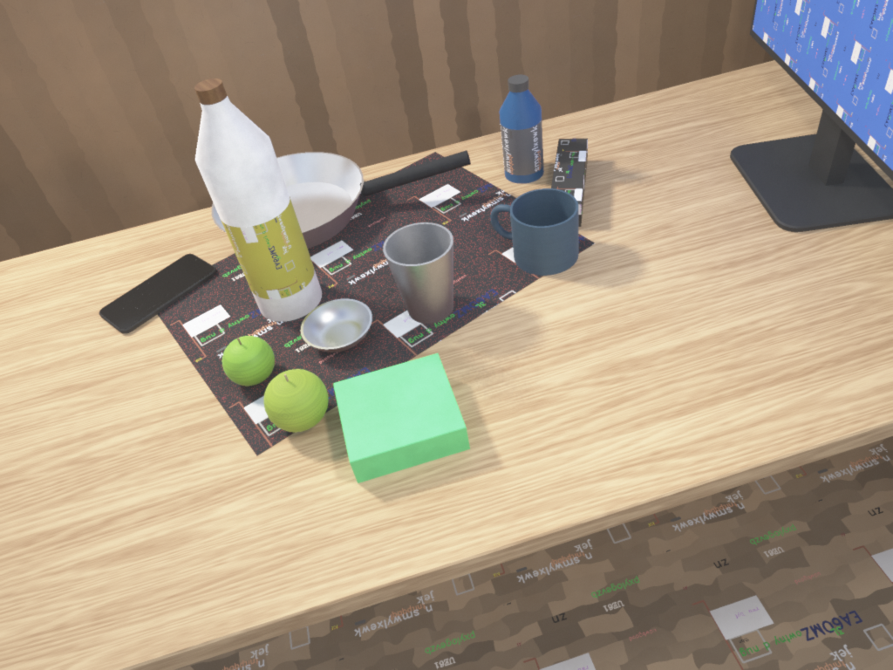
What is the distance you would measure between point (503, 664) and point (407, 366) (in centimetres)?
73.3

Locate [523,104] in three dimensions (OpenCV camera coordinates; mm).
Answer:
(112, -336, 1021)

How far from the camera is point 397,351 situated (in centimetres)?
87.1

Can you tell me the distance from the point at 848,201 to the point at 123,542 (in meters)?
0.986

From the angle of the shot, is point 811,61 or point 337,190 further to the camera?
point 337,190

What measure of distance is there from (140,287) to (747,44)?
1321mm

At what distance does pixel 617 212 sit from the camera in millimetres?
1015

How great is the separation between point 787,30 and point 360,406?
81.2 centimetres

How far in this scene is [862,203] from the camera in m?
0.939

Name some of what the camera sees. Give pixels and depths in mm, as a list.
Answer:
- bowl [337,324]: 914 mm
- bottle [255,207]: 817 mm

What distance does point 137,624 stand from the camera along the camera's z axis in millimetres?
658

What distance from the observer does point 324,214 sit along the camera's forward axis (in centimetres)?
110.6

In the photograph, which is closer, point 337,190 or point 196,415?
point 196,415

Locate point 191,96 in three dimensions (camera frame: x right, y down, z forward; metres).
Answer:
(-0.465, -0.434, 1.277)

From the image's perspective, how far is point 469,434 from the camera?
0.764 m

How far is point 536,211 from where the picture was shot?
38.00 inches

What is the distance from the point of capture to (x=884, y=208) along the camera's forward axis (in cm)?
92.7

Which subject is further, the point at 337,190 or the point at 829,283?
the point at 337,190
